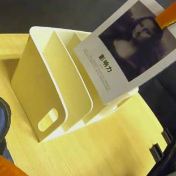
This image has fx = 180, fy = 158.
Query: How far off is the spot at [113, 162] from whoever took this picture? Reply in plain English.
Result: It's roughly 56.5 cm from the lens.
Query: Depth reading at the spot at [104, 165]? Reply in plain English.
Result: Looks like 53.0 cm.
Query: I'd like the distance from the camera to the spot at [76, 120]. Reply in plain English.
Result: I'd estimate 47.5 cm.
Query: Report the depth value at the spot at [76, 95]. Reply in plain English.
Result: I'd say 46.5 cm.
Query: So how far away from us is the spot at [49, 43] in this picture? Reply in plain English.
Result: 49.5 cm.
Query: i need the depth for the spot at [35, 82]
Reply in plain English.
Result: About 42.2 cm from the camera.
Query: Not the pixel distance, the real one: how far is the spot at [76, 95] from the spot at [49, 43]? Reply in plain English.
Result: Roughly 18.1 cm in a straight line.
